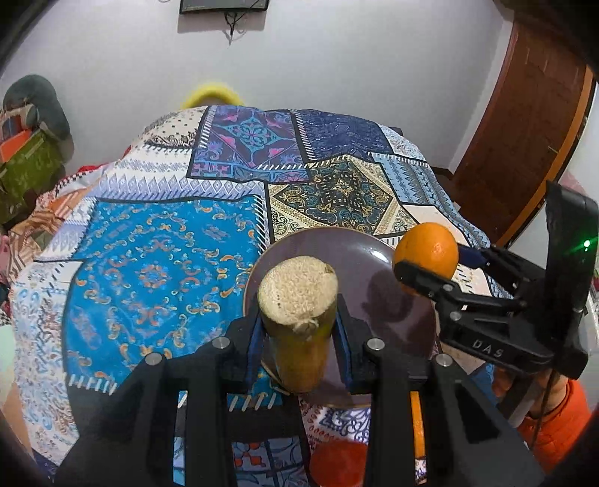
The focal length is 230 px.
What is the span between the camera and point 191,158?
0.322 meters

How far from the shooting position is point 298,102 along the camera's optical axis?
1.101 meters

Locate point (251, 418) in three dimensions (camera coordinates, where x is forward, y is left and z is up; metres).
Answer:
(0.134, 0.038, -0.135)

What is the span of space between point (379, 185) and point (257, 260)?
27.5cm

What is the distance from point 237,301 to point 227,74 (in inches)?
44.74

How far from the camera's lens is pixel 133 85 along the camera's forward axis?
2.293 feet

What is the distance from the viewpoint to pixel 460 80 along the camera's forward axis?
1.101 m

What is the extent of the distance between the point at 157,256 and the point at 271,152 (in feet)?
0.920

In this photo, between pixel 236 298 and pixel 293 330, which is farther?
pixel 236 298

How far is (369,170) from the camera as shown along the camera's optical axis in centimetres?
40.3

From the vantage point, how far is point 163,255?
214mm

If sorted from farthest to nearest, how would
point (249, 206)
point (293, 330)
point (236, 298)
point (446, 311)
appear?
point (249, 206), point (236, 298), point (446, 311), point (293, 330)

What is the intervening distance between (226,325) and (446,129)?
2071mm

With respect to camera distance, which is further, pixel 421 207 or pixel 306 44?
pixel 306 44

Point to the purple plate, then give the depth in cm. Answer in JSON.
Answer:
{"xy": [359, 255], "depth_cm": 25.7}

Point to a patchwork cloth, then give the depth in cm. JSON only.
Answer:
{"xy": [157, 269], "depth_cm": 20.0}

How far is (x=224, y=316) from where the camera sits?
189mm

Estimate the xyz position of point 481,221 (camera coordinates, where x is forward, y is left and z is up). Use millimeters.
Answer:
(1492, -1515, 167)

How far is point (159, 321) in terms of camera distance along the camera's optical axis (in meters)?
0.168
